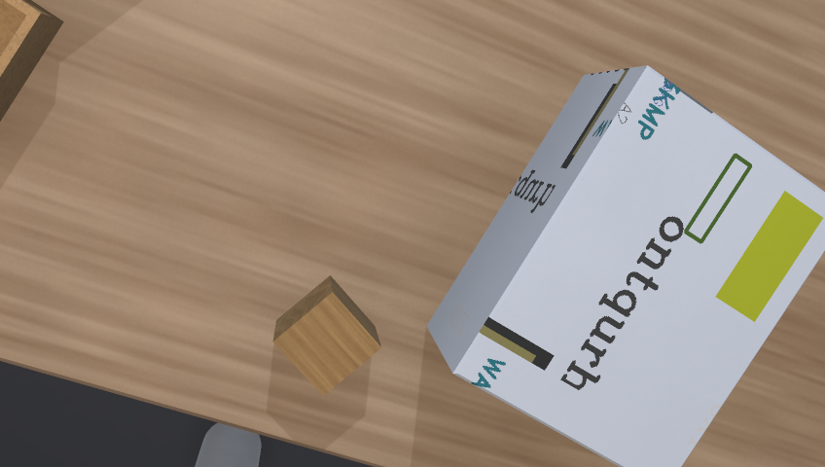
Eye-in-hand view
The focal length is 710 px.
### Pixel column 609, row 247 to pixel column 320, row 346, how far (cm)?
~8.4 cm

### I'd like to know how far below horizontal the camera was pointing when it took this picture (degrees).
~78 degrees

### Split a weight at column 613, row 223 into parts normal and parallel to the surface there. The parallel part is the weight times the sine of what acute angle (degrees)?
~0 degrees

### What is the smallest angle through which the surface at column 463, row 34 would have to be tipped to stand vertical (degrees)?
~90 degrees

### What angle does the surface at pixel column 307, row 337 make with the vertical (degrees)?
~90 degrees

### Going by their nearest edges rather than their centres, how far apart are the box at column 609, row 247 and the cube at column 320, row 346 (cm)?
~1.6 cm

